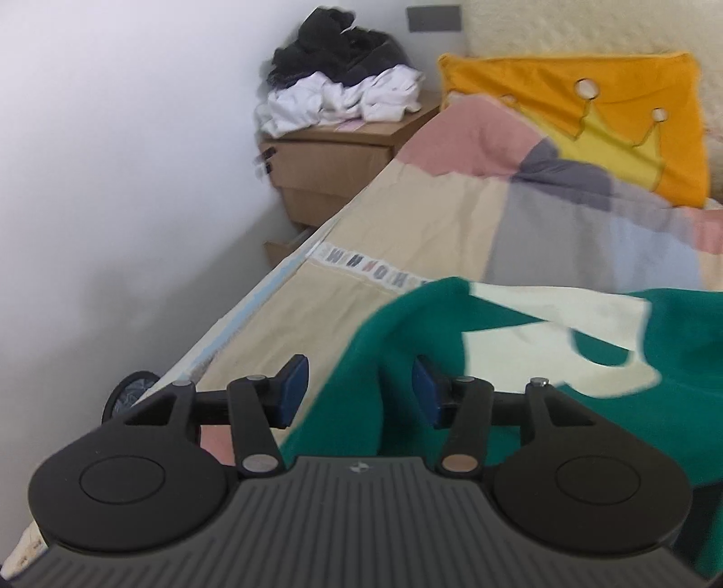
distance from camera to the point at (x=591, y=264) - 0.358 meters
distance to the point at (x=143, y=35) minus distance to the point at (x=573, y=225) - 0.093 meters
nearer to lens (the point at (x=201, y=205) / the point at (x=532, y=210)) - the point at (x=532, y=210)
the point at (x=605, y=174) camera distance - 0.464 meters
the point at (x=156, y=513) depth estimate - 0.041 meters
straight-line distance the point at (x=591, y=264) to the point at (x=605, y=174) - 0.244 meters
